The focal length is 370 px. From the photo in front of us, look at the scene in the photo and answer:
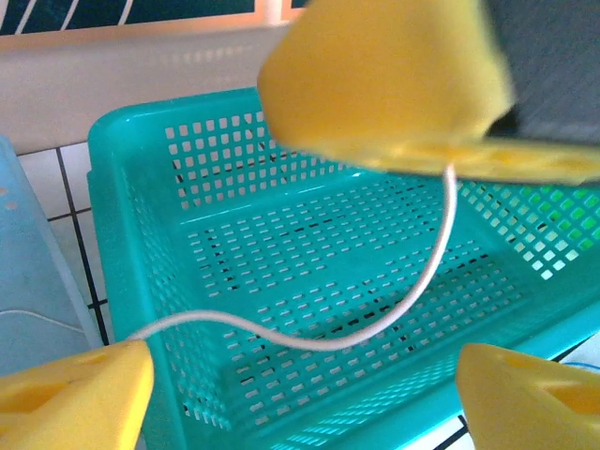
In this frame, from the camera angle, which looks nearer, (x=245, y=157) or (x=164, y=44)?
(x=245, y=157)

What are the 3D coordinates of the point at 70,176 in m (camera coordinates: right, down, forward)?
(-0.220, -0.049, 0.356)

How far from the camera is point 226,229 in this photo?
33.5 cm

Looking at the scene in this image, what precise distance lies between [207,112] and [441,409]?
0.814 feet

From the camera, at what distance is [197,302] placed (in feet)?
0.936

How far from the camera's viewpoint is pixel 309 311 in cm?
29.2

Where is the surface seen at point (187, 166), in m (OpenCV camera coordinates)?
(-0.091, -0.050, 0.305)

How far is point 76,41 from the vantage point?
1.059ft

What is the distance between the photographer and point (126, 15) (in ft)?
1.076

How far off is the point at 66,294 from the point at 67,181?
0.130m

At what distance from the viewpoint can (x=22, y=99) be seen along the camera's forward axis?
33.4cm

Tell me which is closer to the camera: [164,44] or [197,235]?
[197,235]

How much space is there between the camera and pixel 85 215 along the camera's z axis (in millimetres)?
330

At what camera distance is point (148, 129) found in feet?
0.889

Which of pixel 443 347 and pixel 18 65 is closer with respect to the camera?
pixel 443 347

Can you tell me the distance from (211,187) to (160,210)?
47 millimetres

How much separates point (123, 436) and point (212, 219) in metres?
0.267
